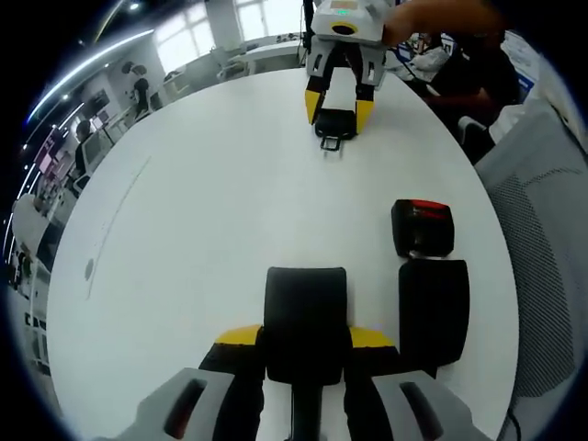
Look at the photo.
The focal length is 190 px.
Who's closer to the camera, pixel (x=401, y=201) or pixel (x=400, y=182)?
From the camera's viewpoint, the closer of pixel (x=401, y=201) and pixel (x=400, y=182) is pixel (x=401, y=201).
